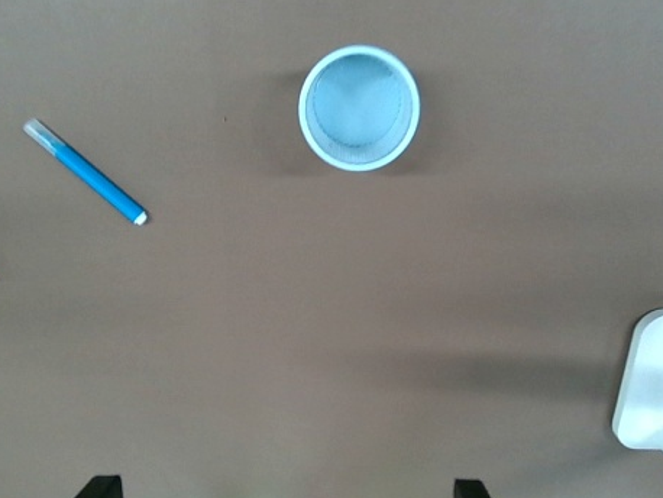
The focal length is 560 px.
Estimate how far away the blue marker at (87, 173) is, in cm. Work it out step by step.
True size ≈ 13.8 cm
Opposite edges: (26, 121), (145, 221)
Apparent size = √((145 - 26)² + (221 - 121)²) = 155 px
Distance = focal length × true size / apparent size = 560 × 13.8 / 155 = 49.9 cm
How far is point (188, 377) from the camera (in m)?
0.616
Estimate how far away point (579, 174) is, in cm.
52.6
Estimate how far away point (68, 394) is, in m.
0.628
